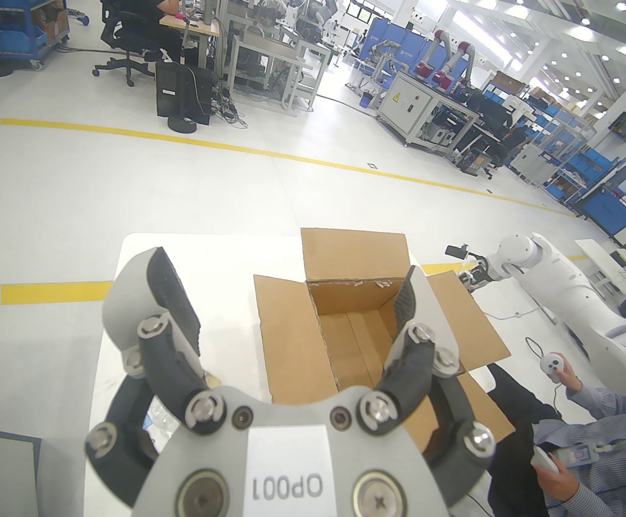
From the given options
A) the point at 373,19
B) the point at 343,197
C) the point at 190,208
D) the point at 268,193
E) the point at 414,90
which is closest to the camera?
the point at 190,208

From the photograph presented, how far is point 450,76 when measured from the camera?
3.572m

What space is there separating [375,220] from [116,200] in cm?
204.7

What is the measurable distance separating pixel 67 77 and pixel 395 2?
293.70 inches

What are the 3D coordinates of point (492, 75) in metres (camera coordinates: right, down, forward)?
(5.433, -4.988, 5.954)

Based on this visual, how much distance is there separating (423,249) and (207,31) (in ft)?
8.936

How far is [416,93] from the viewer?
3.830 metres

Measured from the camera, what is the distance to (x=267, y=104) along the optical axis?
3185 millimetres

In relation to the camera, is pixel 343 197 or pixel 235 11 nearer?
pixel 343 197

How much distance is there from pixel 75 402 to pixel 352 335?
1.018m

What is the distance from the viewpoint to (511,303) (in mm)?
2121

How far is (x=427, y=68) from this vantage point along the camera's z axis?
400.3cm

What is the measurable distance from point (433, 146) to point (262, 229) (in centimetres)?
422.6

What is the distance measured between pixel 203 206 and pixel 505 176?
7474 mm

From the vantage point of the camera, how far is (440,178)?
12.161 ft

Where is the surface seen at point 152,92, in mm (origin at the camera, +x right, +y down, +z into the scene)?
(-1534, -1713, 2361)

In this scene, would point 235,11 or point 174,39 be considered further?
point 235,11

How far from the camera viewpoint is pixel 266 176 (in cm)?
207.6

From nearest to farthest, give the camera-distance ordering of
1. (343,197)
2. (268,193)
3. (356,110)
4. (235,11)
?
(268,193)
(343,197)
(235,11)
(356,110)

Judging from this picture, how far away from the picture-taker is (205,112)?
7.349 feet

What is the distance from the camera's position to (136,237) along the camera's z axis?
23.53 inches

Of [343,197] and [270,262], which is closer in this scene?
[270,262]

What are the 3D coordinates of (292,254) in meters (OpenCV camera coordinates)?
(-0.017, -0.002, 0.739)
